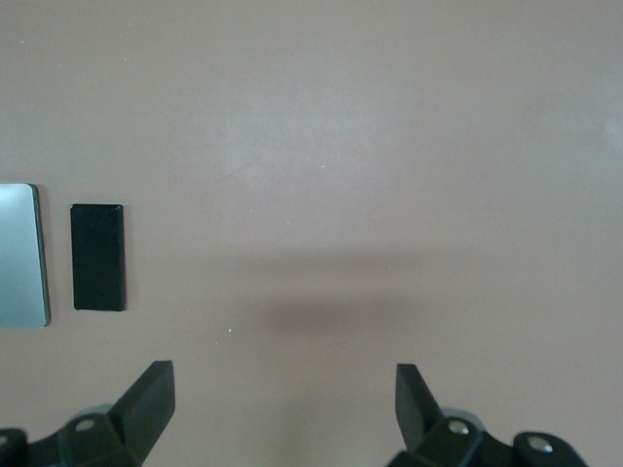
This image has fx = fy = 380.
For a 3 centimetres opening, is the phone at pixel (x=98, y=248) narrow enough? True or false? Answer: False.
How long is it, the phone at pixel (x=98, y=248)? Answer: Roughly 15.5 centimetres at its longest.
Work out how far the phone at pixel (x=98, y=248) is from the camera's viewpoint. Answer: Its depth is about 54.3 centimetres.
